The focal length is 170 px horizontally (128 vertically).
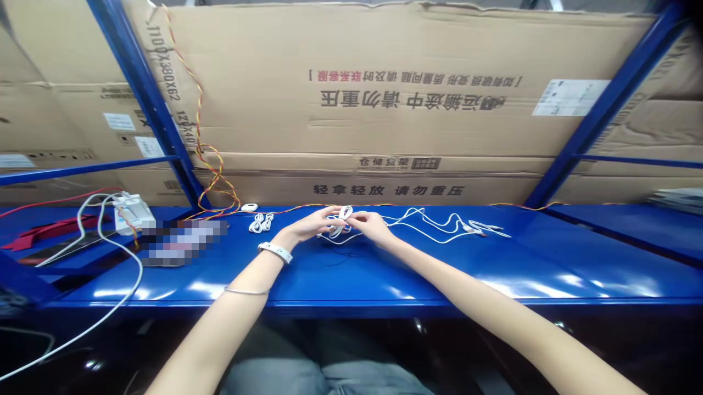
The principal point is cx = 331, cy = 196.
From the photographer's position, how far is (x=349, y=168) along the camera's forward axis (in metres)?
0.512

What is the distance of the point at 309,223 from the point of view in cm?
33.7

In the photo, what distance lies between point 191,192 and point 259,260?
1.537 feet

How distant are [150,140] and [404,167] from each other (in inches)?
29.36

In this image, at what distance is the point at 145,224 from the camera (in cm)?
44.9

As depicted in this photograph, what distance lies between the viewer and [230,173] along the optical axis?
540 millimetres

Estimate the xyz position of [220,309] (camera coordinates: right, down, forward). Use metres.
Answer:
(-0.134, 0.181, 0.210)

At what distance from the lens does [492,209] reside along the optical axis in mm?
606

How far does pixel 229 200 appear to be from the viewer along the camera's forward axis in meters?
0.589

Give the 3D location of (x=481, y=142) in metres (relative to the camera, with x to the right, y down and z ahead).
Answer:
(0.420, -0.203, 0.488)

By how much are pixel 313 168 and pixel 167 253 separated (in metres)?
0.427

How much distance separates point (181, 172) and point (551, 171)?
114.9 cm

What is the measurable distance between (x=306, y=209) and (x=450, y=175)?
48.1 centimetres

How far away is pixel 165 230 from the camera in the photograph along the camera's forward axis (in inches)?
19.52

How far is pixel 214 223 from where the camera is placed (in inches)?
18.26

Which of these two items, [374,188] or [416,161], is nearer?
[416,161]

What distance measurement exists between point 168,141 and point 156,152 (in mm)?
94

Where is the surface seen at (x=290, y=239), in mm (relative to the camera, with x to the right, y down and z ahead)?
(-75, 103, 318)

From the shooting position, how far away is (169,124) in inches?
18.15

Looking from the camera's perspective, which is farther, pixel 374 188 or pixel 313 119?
pixel 374 188
